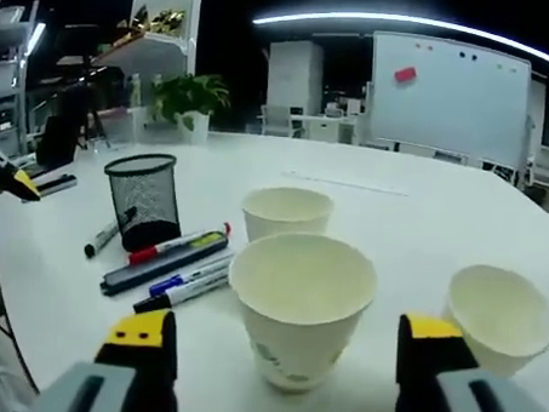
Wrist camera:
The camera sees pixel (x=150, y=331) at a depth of 8.3 cm.
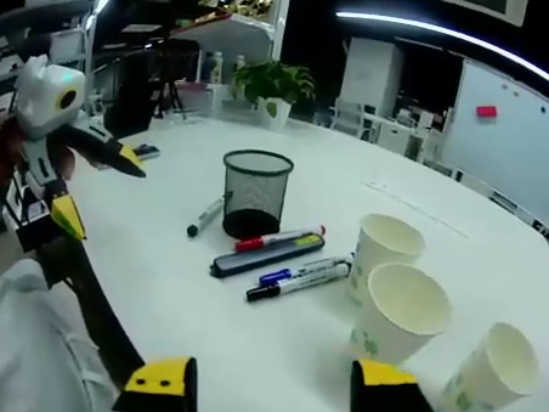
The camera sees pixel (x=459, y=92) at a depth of 94.5 cm.
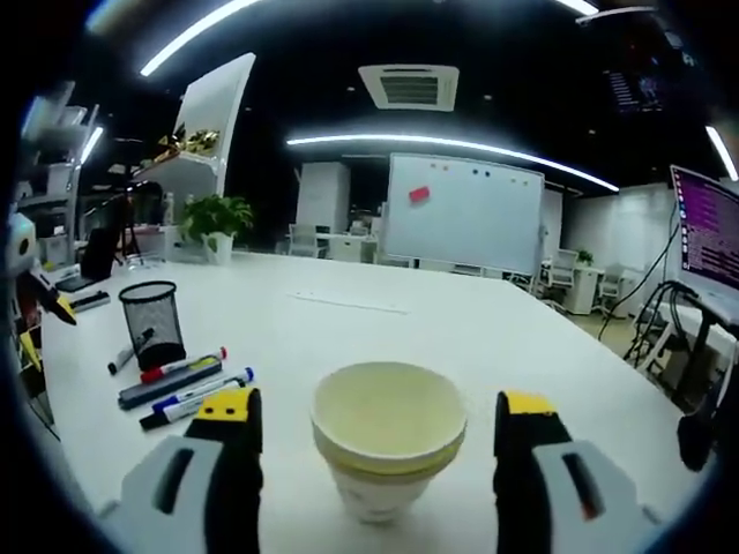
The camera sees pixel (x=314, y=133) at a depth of 348.2 cm.
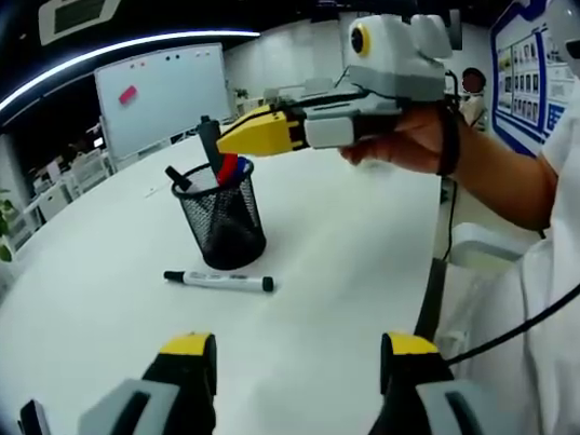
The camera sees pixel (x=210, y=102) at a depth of 134.0 cm.
